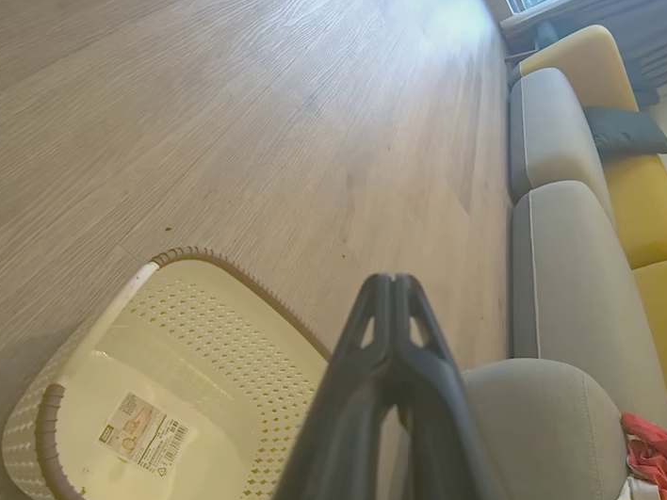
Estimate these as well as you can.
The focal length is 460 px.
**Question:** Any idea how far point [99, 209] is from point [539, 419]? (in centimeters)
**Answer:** 66.4 cm

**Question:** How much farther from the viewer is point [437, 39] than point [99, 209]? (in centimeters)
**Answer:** 130.6 cm

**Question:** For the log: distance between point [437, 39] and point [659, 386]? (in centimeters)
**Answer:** 154.9 cm

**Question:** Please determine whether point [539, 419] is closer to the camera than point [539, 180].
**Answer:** yes

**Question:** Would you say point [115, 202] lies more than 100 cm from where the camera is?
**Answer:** no

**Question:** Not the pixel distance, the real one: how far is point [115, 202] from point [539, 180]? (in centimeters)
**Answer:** 178.0 cm

